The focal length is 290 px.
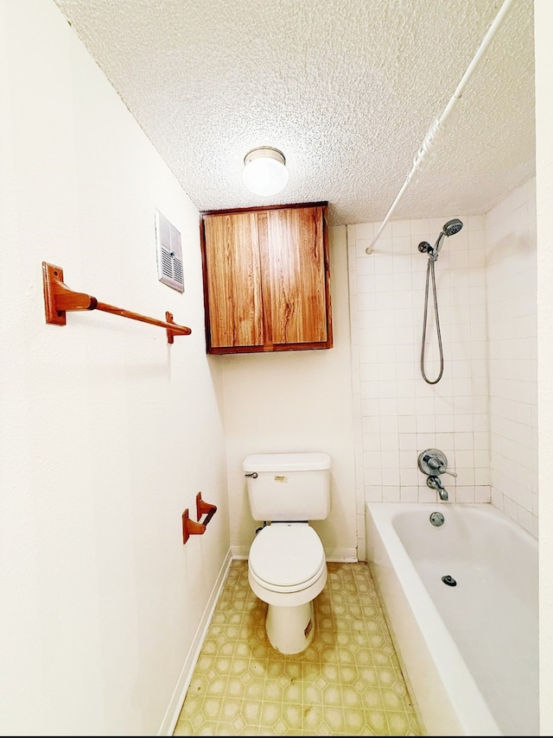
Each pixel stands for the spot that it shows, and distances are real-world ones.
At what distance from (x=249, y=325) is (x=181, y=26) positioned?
96cm

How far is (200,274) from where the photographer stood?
1.38 metres

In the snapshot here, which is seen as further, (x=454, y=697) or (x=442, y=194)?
(x=442, y=194)

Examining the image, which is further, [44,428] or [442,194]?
[442,194]

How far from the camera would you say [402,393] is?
1616mm

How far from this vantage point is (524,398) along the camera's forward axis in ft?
4.20

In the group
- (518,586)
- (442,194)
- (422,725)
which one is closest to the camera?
(422,725)

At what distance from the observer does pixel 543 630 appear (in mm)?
438

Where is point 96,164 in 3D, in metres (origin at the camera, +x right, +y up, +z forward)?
(-0.43, 0.49, 0.70)

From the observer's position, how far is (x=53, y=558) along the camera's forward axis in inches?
20.8

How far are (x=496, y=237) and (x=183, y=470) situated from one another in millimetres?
1789

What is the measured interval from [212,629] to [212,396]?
2.99 feet

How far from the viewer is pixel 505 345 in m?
1.41

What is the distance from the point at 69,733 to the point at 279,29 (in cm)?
125

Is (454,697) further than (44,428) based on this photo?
No

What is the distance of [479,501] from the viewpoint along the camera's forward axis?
158 cm

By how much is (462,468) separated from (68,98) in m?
2.06

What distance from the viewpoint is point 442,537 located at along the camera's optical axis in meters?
1.52

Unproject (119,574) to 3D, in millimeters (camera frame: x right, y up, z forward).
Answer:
(-369, -483, 687)

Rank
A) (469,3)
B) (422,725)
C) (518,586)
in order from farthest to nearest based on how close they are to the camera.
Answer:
(518,586), (469,3), (422,725)

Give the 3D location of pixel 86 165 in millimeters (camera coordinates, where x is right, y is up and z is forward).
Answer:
(-430, 463, 664)

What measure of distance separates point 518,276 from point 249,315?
3.97 ft

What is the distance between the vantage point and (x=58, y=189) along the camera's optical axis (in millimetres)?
583
